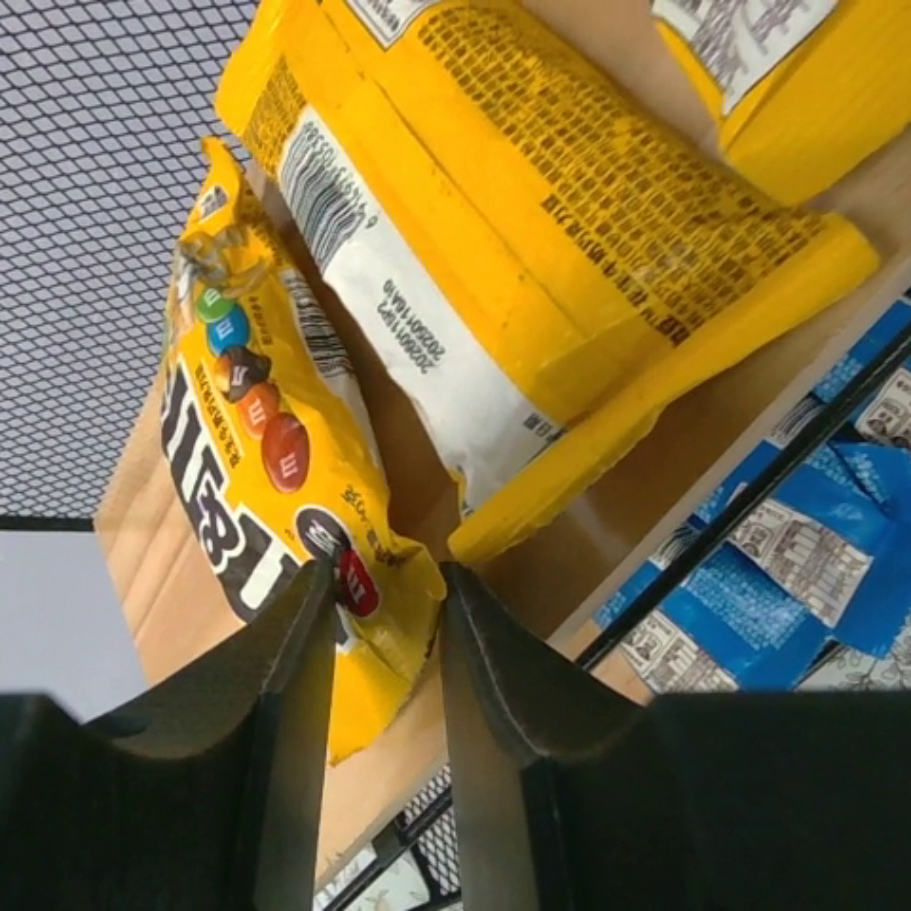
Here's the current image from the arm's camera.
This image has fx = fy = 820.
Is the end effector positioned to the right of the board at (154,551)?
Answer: Yes.
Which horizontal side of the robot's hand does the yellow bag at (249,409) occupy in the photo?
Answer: Left.
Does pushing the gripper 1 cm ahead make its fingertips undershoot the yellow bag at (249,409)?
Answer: Yes.
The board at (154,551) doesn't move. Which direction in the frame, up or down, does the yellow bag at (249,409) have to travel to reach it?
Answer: Down.
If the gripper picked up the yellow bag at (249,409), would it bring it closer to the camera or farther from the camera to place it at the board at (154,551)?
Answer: Farther.
